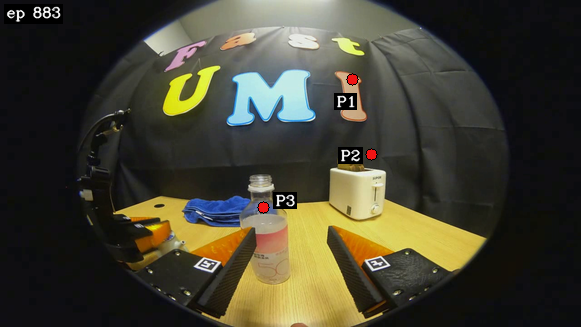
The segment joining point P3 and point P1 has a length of 757 millimeters.
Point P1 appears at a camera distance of 560 millimeters.
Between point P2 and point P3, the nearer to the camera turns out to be point P3.
